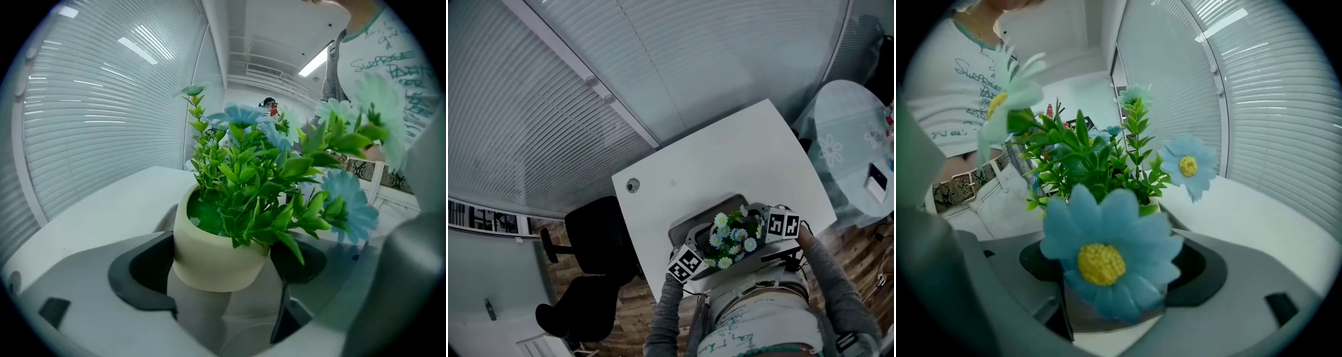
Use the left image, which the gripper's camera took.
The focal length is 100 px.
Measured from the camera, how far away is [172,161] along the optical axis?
89.0 centimetres

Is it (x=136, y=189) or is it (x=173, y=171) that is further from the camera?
(x=173, y=171)

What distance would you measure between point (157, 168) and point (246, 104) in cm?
332.1

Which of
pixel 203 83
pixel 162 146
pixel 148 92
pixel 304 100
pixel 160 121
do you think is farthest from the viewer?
pixel 304 100

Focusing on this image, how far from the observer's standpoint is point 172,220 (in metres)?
0.207

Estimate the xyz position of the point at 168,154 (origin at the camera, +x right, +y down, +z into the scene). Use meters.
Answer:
(-0.457, -0.209, 0.815)

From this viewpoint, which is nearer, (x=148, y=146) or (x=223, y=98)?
(x=148, y=146)

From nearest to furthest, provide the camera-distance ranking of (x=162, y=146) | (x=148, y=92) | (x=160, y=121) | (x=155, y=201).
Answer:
(x=155, y=201) < (x=148, y=92) < (x=160, y=121) < (x=162, y=146)

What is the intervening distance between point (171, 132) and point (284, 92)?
3539 mm

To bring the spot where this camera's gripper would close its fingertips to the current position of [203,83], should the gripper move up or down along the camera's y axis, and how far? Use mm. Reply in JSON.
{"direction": "up", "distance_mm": 1287}

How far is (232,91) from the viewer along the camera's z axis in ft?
8.778

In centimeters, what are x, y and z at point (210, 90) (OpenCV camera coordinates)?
(-21.0, -140.3, 136.0)

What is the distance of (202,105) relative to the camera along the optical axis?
1252 mm

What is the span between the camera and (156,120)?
56.9cm

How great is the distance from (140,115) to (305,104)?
4306 millimetres

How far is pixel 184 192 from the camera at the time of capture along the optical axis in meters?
0.341

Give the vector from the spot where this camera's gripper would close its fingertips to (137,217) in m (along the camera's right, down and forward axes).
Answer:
(-0.207, 0.036, 0.086)

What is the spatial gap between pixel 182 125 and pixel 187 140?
19.6cm

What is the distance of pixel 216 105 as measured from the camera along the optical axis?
2.014m

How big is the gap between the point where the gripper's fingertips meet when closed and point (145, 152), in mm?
695

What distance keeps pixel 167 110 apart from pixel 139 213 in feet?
2.505

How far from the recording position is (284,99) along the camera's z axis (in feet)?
8.469

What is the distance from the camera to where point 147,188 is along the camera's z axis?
0.325 m

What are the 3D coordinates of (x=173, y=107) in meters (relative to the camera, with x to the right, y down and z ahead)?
(-0.394, -0.576, 0.696)

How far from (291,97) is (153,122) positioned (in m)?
3.985

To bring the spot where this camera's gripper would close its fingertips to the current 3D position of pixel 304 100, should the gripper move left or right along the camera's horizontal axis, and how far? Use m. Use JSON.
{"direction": "right", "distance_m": 2.514}
